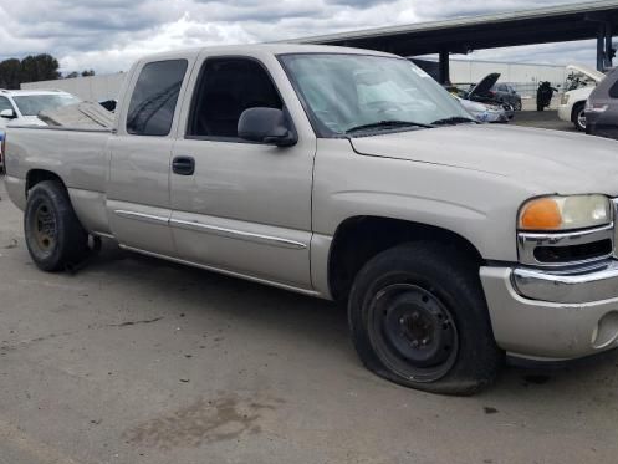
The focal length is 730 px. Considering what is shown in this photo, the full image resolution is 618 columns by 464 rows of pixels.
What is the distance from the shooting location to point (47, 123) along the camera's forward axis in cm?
681

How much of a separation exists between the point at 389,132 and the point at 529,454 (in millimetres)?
1877

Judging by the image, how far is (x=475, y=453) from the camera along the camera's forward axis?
3.17m

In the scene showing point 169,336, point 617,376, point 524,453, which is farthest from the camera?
point 169,336

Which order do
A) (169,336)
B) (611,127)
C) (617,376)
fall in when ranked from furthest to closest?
(611,127)
(169,336)
(617,376)

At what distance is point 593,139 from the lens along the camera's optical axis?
4.16 m

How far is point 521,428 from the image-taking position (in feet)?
11.1

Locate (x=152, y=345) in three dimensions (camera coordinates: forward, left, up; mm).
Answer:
(4647, 987, -712)

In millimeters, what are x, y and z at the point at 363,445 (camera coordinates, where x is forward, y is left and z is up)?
(3279, -246, -958)

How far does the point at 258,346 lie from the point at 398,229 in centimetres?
126

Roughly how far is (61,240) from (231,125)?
228cm

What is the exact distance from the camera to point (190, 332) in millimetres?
4849

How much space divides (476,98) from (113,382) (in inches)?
772

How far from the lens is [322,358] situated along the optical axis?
4333mm

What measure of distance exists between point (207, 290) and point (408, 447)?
114 inches

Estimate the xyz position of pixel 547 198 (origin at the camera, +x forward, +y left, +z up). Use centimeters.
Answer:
(318, -106, 15)

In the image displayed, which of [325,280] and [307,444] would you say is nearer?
[307,444]

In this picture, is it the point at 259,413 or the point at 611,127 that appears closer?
the point at 259,413

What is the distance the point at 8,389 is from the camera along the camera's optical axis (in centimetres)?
401

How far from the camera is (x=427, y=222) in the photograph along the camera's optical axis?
3489 millimetres

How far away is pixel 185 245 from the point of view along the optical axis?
4884mm

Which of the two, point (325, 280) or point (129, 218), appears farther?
point (129, 218)

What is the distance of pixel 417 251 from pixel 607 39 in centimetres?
2636
